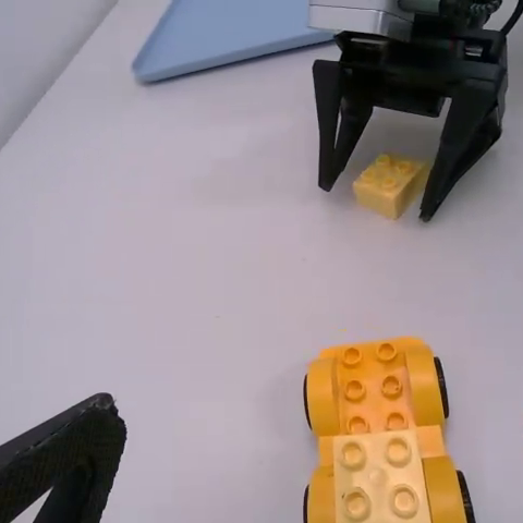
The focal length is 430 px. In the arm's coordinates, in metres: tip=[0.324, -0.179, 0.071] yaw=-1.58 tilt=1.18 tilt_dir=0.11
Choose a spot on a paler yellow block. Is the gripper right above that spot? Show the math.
Paler yellow block: pixel (379, 477)
Where the gripper would land: (381, 491)
Error right in the picture ≈ 0.000 m
Error up in the picture ≈ 0.004 m
Picture right, in the arm's axes = (cos(yaw), sin(yaw)) = (cos(-1.58), sin(-1.58)) = (-0.009, -1.000)
Picture up, in the arm's axes = (-sin(yaw), cos(yaw)) = (1.000, -0.009)
Move = error right · picture right + error up · picture up = 0.000 · (-0.009, -1.000) + 0.004 · (1.000, -0.009) = (0.004, 0.000) m
New position = tip + move = (0.324, -0.179) + (0.004, 0.000) = (0.328, -0.179) m
Distance to move = √(0.004² + 0.000²) = 0.004 m
Lined up (within 0.02 m)? 0.004 < 0.02, so yes
